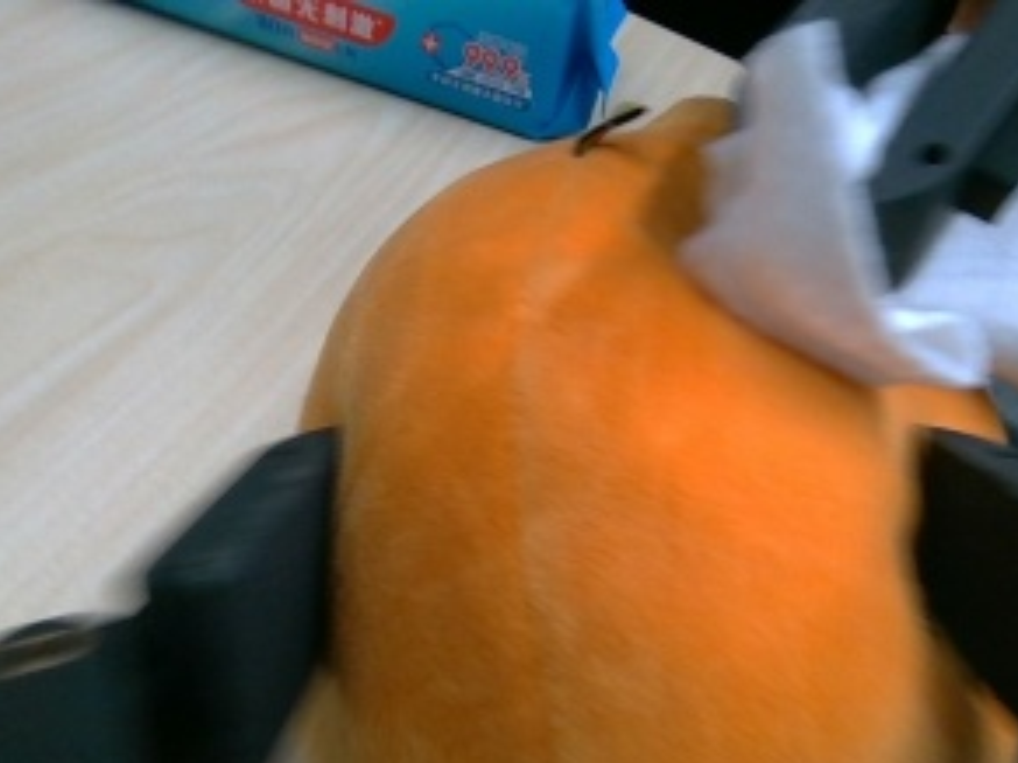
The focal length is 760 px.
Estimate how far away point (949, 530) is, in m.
0.081
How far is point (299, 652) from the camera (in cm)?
7.3
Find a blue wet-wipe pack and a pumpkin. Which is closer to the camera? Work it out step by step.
Blue wet-wipe pack: at (505, 61), depth ≈ 27.6 cm
Pumpkin: at (603, 505), depth ≈ 7.9 cm
Depths: 7.9 < 27.6
Closer to the camera: pumpkin
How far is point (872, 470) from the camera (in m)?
0.082
